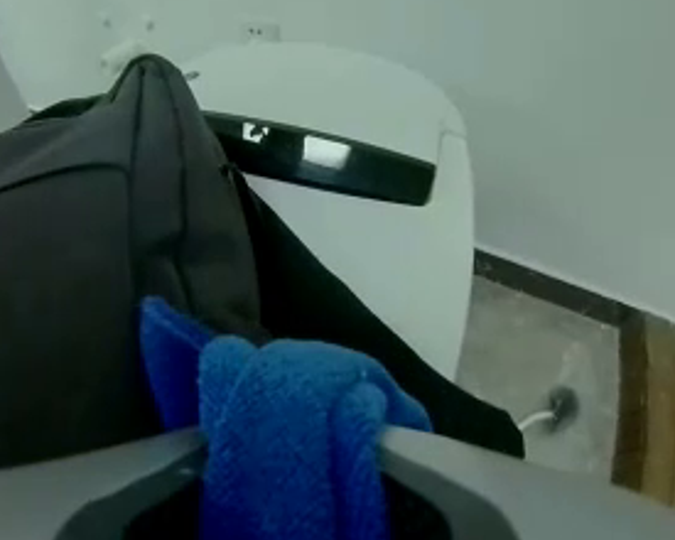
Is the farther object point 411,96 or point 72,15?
point 72,15

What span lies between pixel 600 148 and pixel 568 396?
530 millimetres

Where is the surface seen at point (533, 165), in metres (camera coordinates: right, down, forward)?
(0.343, -0.174, 0.592)

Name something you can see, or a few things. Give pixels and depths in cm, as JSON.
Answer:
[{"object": "blue cloth", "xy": [293, 443], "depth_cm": 7.8}]

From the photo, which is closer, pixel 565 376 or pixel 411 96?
pixel 411 96

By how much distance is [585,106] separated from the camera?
474 mm

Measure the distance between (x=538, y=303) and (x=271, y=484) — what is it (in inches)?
37.33

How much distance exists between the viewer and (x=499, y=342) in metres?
0.820

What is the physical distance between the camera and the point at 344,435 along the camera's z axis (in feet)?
0.272

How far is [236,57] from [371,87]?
15.1 centimetres

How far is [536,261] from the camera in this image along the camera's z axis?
0.768 metres

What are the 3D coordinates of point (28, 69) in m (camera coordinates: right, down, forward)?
(-0.993, -0.640, 0.848)

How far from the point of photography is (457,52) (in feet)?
1.606

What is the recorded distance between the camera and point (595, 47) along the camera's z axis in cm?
40.2

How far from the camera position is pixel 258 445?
0.078 m

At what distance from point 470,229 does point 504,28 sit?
14.38 inches

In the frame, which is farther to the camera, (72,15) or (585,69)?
(72,15)

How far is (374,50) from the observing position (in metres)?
0.534
